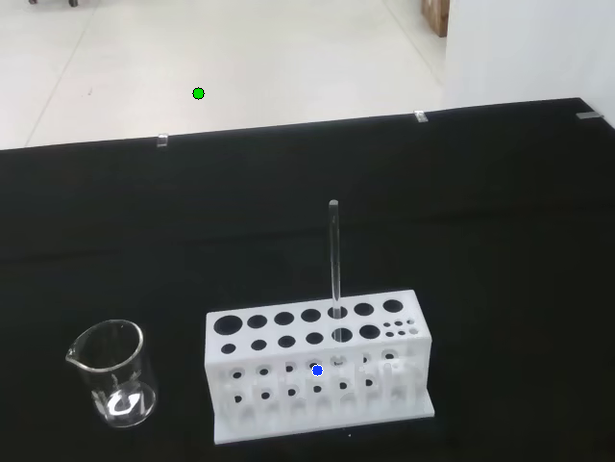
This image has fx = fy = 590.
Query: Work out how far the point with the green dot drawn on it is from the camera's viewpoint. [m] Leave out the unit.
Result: 2.97
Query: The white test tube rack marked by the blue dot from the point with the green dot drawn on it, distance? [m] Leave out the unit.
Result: 2.56
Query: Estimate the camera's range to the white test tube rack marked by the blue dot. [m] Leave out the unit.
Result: 0.62
